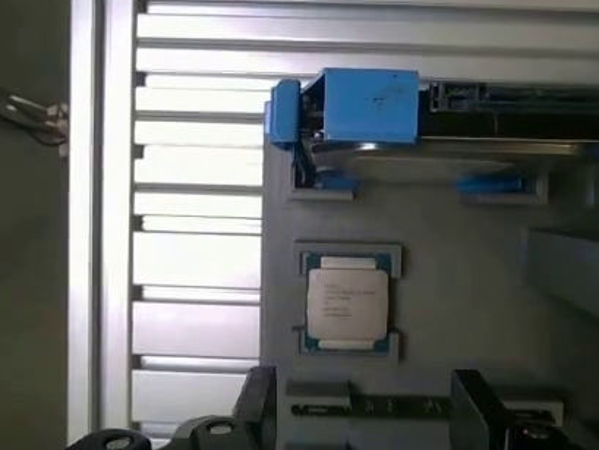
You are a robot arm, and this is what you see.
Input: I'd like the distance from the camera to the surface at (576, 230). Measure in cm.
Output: 30.6
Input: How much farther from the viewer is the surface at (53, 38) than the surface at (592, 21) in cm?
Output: 82.3
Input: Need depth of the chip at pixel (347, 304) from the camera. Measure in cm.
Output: 30.3
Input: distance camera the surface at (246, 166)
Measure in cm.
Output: 32.2
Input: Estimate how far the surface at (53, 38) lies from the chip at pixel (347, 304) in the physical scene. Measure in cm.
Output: 104.9
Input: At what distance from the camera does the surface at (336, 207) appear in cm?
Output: 31.3
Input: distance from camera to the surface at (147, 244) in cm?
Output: 32.8
